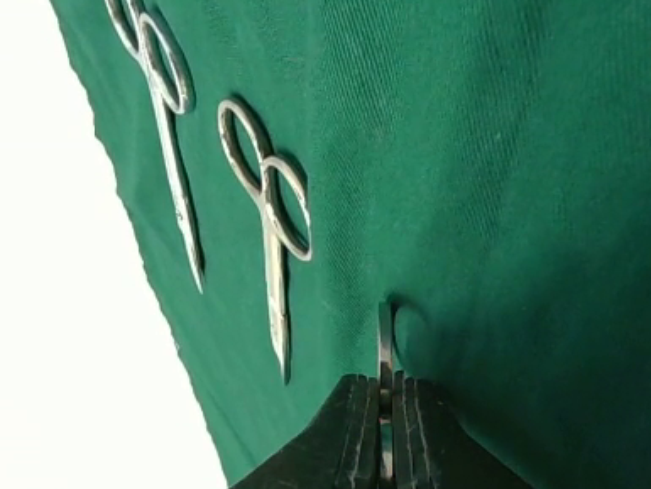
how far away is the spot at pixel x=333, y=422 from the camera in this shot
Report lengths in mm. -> The depth is 107 mm.
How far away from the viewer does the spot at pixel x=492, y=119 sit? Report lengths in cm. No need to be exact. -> That's 8 cm.
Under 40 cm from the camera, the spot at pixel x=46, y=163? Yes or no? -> No.
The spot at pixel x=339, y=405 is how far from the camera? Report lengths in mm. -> The spot at pixel x=339, y=405 sits about 117 mm away.
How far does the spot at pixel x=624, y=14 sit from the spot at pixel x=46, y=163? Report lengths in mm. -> Best guess: 549 mm.
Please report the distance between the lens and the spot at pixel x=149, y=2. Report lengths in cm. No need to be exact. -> 20 cm.
